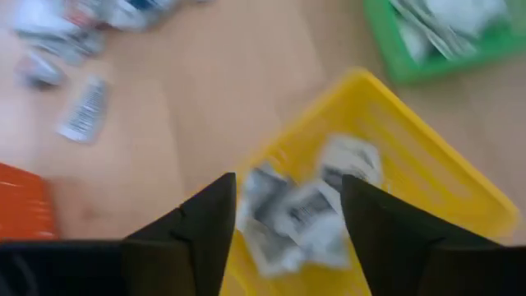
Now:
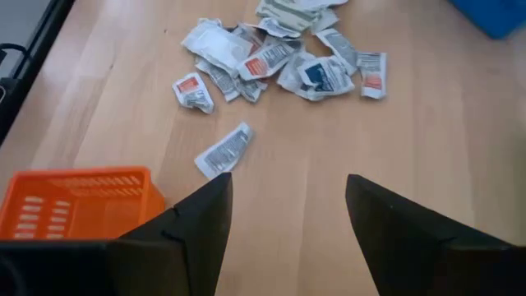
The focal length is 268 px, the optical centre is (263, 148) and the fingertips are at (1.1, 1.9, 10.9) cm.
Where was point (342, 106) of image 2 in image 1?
[179, 20]
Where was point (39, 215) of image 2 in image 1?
out of view
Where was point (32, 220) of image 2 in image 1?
out of view
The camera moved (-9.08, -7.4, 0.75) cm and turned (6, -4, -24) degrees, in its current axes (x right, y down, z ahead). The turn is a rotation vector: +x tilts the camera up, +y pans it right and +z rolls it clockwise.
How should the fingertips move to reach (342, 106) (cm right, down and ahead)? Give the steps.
In image 1: (179, 20)
Lens distortion: small
Corrected for the turn = (179, 20) rotated by (-6, 4, 24) degrees = (252, 36)
Disparity in x = 252 - 342 = -90 px
Pixels from centre = 252 - 263 = -11 px
Depth = (focal length * move right - pixels from centre * move ahead) / disparity = (268 * (-9.08) - (-11) * 0.75) / (-90) = (-2433.44 - (-8.25)) / (-90) = -2425.19 / (-90) = 26.9 cm
Right of the camera = (x - centre x) * depth / focal length = (342 - 263) * 26.9 / 268 = 7.9 cm
Down from the camera = (y - centre y) * depth / focal length = (106 - 148) * 26.9 / 268 = -4.2 cm
From the fingertips = (right, down, depth) - fingertips = (7.9, -4.2, 26.9) - (1.1, 1.9, 10.9) = (6.8, -6.1, 16.0) cm
If I closed now, would that point be between the fingertips? no
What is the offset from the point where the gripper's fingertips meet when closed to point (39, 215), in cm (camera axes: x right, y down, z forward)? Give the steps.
In image 1: out of view, so can't triangulate
Depth by eye: about 21.8 cm
Right of the camera: about -18.5 cm
Down from the camera: about 5.5 cm
From the fingertips = (right, down, depth) - fingertips = (-18.5, 5.5, 21.8) - (1.1, 1.9, 10.9) = (-19.6, 3.6, 10.9) cm
If I closed now, would that point be between the fingertips? no
